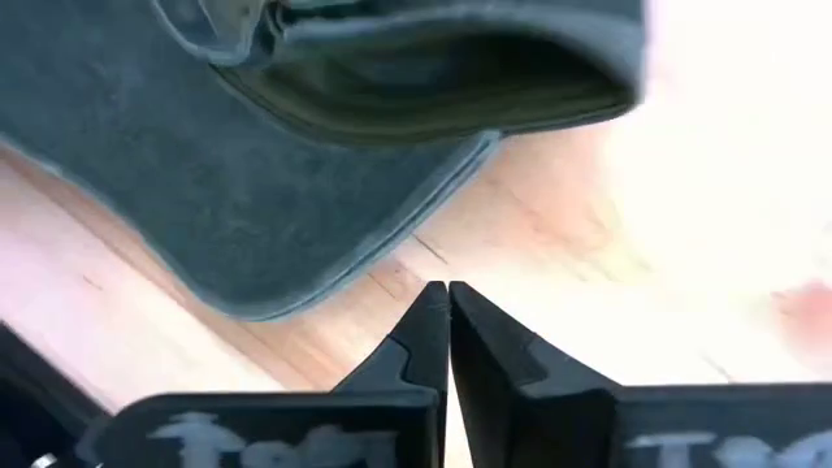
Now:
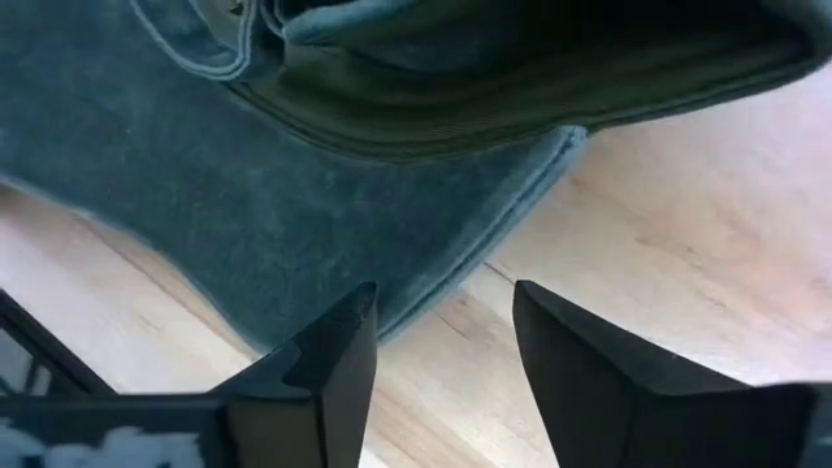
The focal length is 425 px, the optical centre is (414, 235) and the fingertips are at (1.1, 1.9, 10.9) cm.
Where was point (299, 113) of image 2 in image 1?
[278, 102]
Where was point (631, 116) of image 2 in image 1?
[531, 129]
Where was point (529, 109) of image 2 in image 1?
[464, 118]
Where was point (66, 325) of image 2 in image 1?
out of view
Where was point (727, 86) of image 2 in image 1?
[585, 115]
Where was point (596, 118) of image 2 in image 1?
[508, 127]
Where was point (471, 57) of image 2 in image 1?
[422, 77]
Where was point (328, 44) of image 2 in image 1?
[314, 51]
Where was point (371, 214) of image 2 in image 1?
[331, 189]
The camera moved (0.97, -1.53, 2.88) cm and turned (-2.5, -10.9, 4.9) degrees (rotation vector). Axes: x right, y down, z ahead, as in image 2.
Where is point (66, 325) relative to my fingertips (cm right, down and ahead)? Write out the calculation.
Same point in image 1: out of view, so can't triangulate
Depth by eye ≈ 19.0 cm
Right of the camera ≈ -15.8 cm
Down from the camera ≈ 4.1 cm
Offset = (right, down, depth) - fingertips = (-15.8, 4.1, 19.0) - (1.1, 1.9, 10.9) = (-16.9, 2.2, 8.1) cm
Between the fingers? no
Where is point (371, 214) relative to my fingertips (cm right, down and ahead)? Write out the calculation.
Same point in image 1: (331, 189)
Lens distortion: small
Corrected for the turn = (331, 189) rotated by (2.5, 10.9, -4.9) degrees = (408, 175)
Disparity in y = 175 - 214 = -39 px
Pixels from centre = 175 - 235 = -60 px
Depth = (focal length * move down - pixels from centre * move ahead) / disparity = (425 * (-1.53) - (-60) * 2.88) / (-39) = (-650.25 - (-172.8)) / (-39) = -477.45 / (-39) = 12.2 cm
Right of the camera = (x - centre x) * depth / focal length = (371 - 414) * 12.2 / 425 = -1.2 cm
Down from the camera = (y - centre y) * depth / focal length = (214 - 235) * 12.2 / 425 = -0.6 cm
Offset = (right, down, depth) - fingertips = (-1.2, -0.6, 12.2) - (1.1, 1.9, 10.9) = (-2.3, -2.5, 1.3) cm
Between the fingers? no
